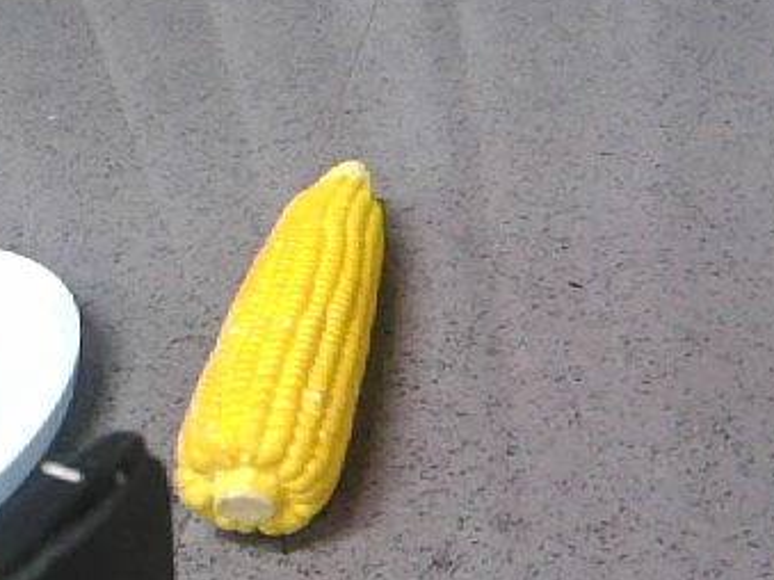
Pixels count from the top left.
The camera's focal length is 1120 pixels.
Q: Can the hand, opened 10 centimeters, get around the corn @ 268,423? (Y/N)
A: Y
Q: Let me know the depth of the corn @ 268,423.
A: 13.0 inches.
